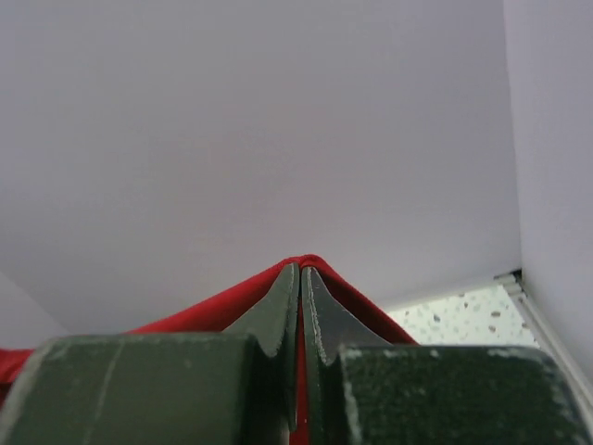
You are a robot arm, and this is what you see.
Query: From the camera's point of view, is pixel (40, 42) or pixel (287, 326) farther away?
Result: pixel (40, 42)
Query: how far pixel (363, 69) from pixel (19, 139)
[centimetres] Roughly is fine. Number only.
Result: 66
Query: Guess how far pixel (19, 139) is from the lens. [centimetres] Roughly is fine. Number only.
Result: 70
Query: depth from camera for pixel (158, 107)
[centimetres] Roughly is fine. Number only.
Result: 66
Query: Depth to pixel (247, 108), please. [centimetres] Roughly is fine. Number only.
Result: 66
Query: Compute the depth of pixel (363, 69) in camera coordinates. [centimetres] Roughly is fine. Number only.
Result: 62
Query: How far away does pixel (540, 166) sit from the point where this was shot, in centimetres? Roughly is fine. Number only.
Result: 61
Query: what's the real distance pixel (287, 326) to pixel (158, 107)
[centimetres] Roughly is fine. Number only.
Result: 68
